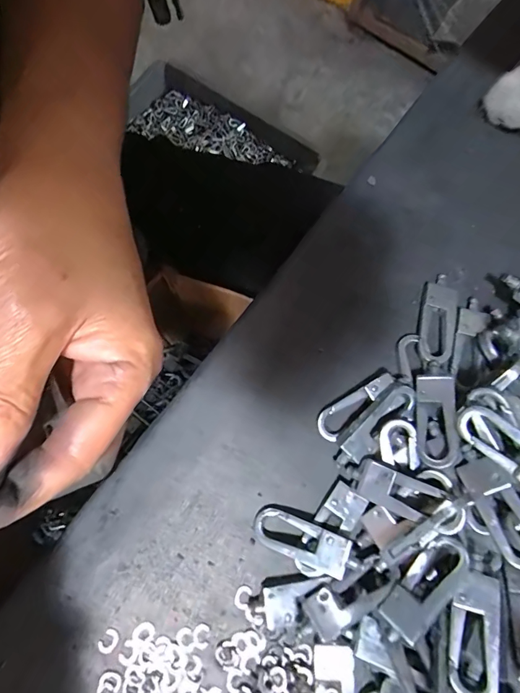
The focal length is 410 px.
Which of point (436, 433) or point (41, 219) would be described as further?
point (436, 433)

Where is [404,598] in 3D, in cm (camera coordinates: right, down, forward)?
(5.2, 9.0, 14.5)

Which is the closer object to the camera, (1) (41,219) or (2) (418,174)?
(1) (41,219)

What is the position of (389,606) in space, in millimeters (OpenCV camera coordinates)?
(47, 94, 147)

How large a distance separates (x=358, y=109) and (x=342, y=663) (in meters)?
1.207

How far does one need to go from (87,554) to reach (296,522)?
0.280ft

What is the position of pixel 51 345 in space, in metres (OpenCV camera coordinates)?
(-0.066, 0.000, 0.128)

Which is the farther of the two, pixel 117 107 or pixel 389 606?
pixel 117 107

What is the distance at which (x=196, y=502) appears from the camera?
16.8 centimetres

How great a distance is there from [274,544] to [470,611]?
0.072m

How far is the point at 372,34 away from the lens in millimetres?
1107

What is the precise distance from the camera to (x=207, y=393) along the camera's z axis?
0.181 meters

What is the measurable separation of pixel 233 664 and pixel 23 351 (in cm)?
13.9

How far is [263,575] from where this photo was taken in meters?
0.162

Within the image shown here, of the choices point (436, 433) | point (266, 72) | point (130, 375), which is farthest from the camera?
point (266, 72)

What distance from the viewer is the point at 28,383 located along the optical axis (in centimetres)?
12.7

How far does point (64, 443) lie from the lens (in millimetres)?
137

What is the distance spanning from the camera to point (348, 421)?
0.572ft

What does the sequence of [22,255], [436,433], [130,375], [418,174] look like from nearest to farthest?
[22,255] < [130,375] < [436,433] < [418,174]

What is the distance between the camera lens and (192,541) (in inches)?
6.51

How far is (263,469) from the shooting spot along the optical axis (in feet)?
0.570

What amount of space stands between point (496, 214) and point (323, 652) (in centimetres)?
21.4

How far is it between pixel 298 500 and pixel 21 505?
0.101 m
